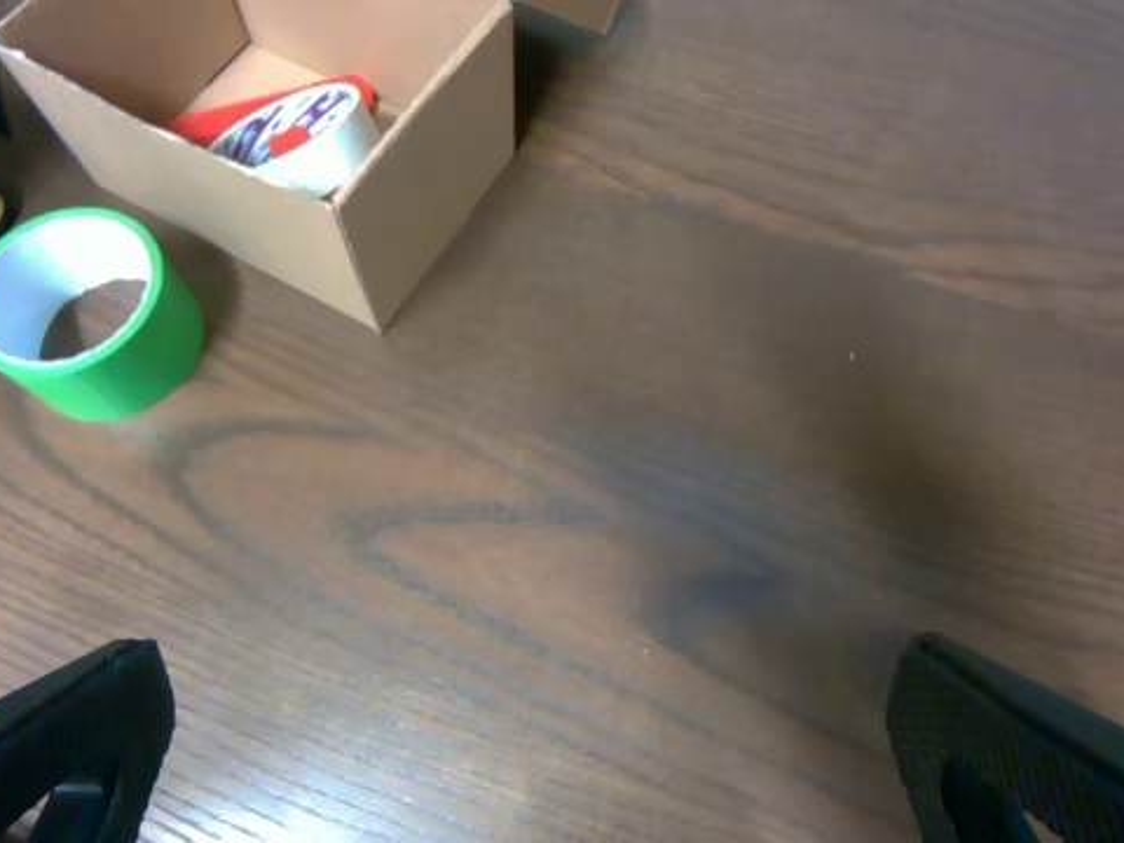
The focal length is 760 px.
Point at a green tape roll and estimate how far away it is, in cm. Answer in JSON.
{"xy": [76, 249], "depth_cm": 36.5}
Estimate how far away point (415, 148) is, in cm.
32.1
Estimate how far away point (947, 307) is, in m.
0.385
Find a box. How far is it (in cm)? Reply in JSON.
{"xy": [122, 62], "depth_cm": 38.5}
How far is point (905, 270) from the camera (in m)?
0.394
